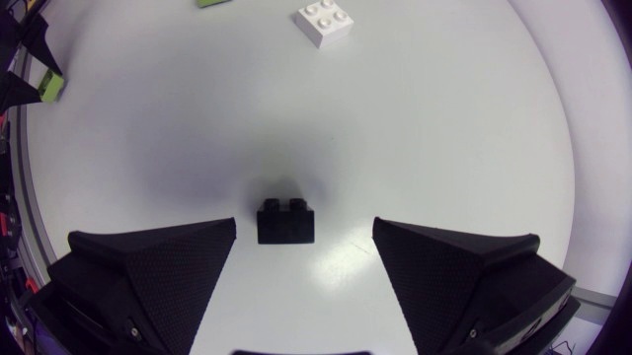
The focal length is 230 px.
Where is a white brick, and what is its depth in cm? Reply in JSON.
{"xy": [323, 23], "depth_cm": 13.9}
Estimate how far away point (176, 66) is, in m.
0.145
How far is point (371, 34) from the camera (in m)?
0.166
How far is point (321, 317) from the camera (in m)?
0.149
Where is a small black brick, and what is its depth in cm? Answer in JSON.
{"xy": [284, 222], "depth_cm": 12.0}
